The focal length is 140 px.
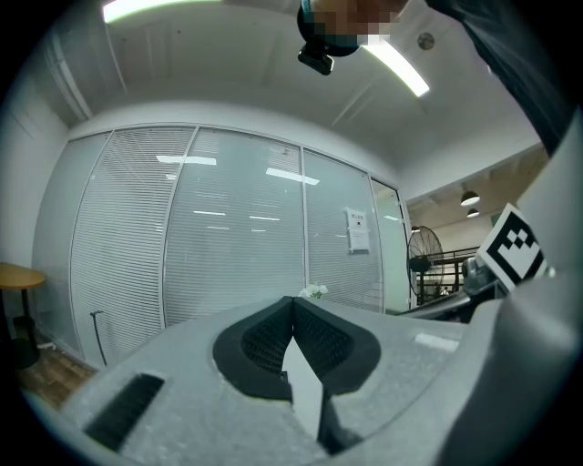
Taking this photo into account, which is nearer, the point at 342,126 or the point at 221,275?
the point at 221,275

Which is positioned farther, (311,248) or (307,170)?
(307,170)

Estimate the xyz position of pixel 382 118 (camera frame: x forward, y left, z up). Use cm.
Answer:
(191.2, -173.7, 218.7)

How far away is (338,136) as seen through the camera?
5.699 feet

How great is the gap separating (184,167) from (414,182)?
3481 mm

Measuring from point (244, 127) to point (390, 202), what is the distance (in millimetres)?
2382

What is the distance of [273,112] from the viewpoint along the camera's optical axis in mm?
1376

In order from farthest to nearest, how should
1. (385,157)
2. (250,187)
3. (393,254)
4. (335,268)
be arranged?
(385,157), (393,254), (335,268), (250,187)

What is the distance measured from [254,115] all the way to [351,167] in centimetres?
137.2

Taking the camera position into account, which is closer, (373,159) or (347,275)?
(347,275)

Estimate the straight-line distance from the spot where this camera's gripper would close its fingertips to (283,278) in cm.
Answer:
97.6

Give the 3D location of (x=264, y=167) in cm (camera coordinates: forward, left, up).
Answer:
(116.1, 24.7, 57.8)

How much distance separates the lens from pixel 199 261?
82.7cm

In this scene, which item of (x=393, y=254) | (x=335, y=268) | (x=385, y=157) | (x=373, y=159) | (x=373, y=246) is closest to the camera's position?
(x=335, y=268)

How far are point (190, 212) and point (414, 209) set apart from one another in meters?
3.473

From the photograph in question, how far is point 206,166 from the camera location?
3.153 ft

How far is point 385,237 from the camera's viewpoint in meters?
1.746

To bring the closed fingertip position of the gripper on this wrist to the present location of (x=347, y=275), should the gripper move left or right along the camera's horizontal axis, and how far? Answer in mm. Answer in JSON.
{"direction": "right", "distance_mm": 547}

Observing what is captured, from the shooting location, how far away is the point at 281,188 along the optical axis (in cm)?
118.4

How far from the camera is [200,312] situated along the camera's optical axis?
758 mm

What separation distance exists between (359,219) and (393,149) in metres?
2.512

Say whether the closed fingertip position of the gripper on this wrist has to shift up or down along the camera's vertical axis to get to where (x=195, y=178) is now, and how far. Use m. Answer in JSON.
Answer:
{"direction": "up", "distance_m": 0.471}

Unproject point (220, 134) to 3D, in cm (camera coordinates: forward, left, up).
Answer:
(105.9, 67.6, 93.1)

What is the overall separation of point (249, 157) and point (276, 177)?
313mm

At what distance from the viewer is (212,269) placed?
0.853m

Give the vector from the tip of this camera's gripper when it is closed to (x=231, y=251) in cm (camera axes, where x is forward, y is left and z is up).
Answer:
(81.8, 43.7, -8.9)

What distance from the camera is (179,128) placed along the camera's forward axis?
0.910 m
